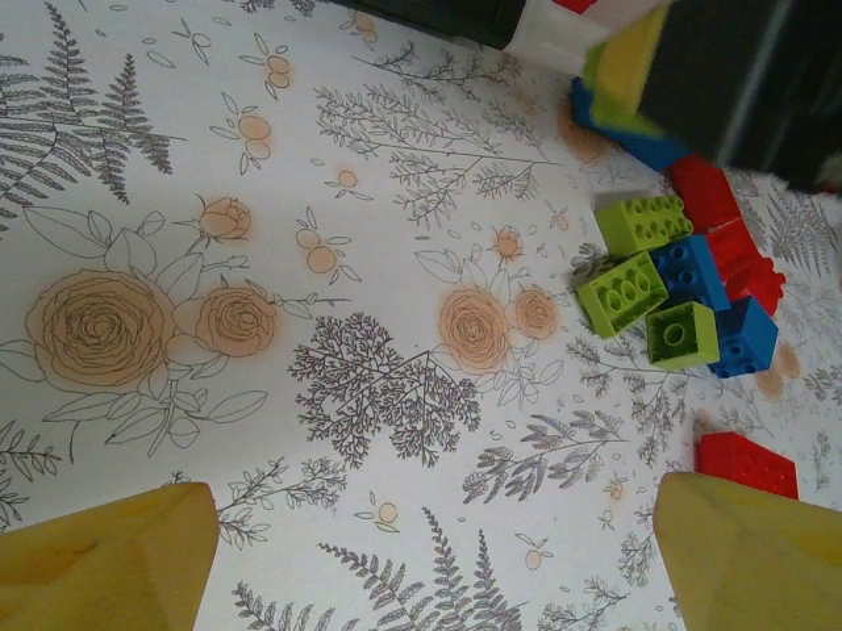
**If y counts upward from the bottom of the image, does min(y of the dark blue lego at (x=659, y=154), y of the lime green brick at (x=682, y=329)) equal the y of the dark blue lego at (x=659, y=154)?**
no

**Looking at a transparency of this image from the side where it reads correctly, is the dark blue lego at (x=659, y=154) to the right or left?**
right

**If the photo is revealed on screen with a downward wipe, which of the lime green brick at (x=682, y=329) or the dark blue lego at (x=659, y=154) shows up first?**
the dark blue lego

